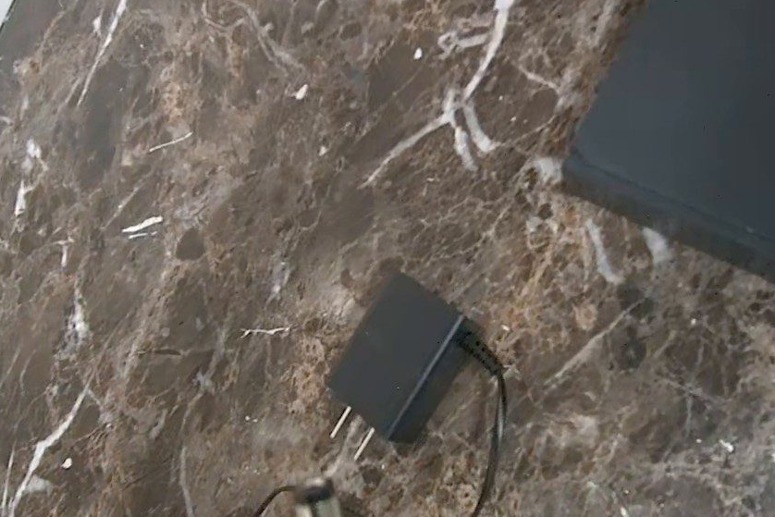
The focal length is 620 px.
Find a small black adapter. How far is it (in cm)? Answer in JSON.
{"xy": [407, 349], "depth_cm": 21.7}
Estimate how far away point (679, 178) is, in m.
0.187
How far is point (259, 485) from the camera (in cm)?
26.5
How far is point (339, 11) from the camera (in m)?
0.283
